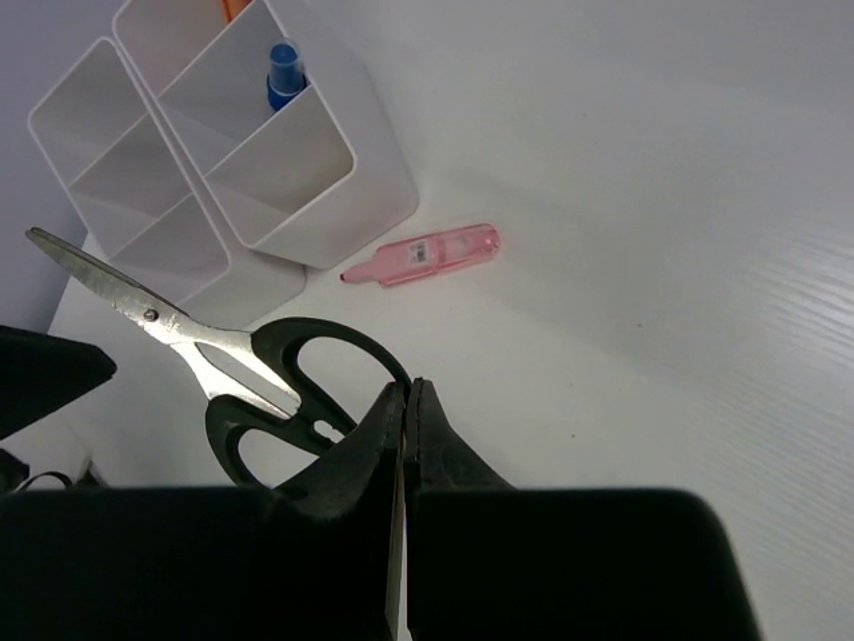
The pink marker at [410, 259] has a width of 2.5 centimetres.
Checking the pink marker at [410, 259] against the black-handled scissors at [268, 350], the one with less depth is the black-handled scissors.
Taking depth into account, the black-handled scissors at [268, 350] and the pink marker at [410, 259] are 19.4 centimetres apart.
